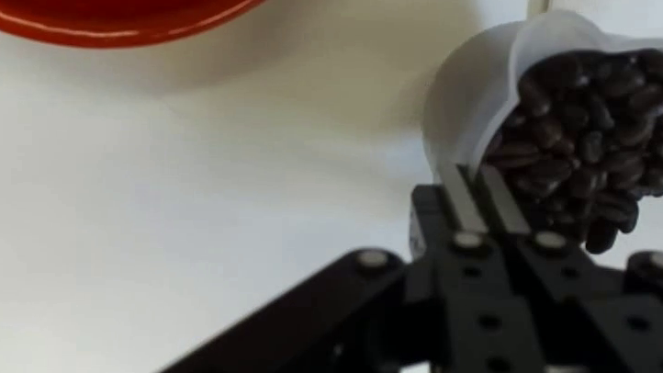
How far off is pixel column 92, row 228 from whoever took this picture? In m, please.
Around 0.271 metres.
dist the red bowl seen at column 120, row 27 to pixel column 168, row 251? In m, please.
Around 0.116 metres.
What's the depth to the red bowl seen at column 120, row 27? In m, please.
Around 0.188 metres.
